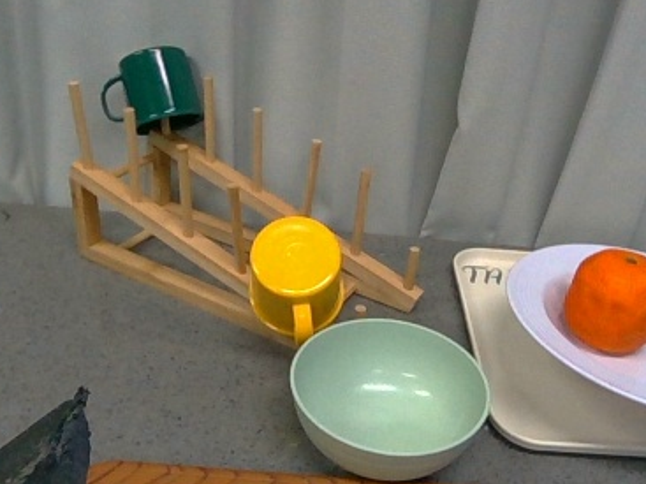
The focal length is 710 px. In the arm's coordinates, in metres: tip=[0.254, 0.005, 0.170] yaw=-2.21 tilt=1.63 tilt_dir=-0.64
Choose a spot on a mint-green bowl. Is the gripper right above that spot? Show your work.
Mint-green bowl: pixel (391, 395)
Going straight down, the gripper lands: below the picture
Gap right in the picture ≈ 0.058 m
Gap up in the picture ≈ 0.362 m
Picture right, in the arm's axes = (cos(yaw), sin(yaw)) = (cos(-2.21), sin(-2.21)) = (-0.597, -0.803)
Picture up, in the arm's axes = (-sin(yaw), cos(yaw)) = (0.803, -0.597)
Move = gap right * picture right + gap up * picture up = 0.058 * (-0.597, -0.803) + 0.362 * (0.803, -0.597) = (0.256, -0.263) m
Target = tip + move = (0.254, 0.005) + (0.256, -0.263) = (0.510, -0.258) m
Length of the move = sqrt(0.256^2 + (-0.263)^2) = 0.367 m
Lined up (within 0.02 m)? 0.367 >= 0.02, so no
